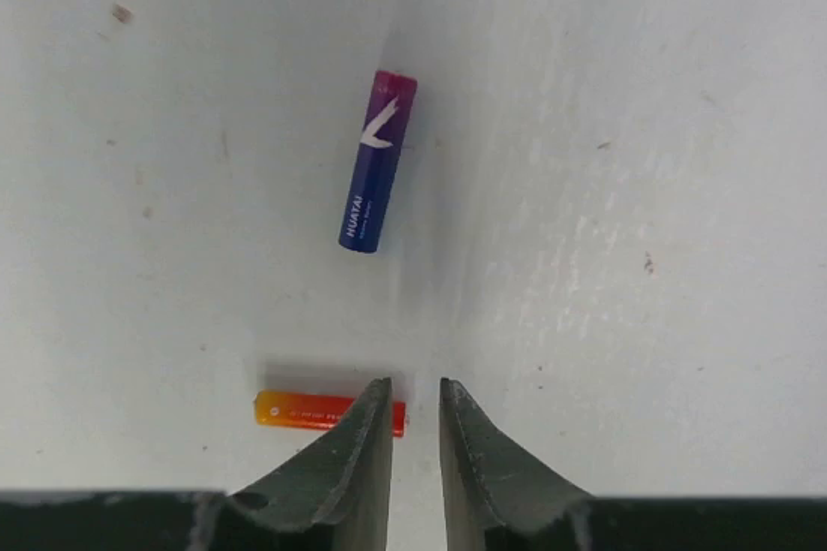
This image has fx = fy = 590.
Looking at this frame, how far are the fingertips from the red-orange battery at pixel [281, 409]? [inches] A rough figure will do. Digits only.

2

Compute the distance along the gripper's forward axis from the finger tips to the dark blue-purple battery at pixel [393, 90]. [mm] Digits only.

45

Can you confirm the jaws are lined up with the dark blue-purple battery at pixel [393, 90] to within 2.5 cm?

No.

